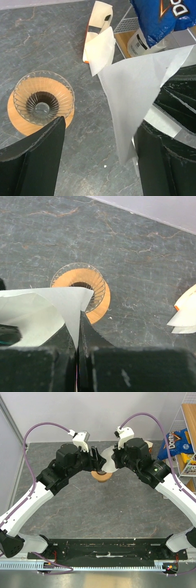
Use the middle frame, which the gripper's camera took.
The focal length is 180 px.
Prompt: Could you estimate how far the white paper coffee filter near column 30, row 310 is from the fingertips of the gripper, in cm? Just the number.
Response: 3.9

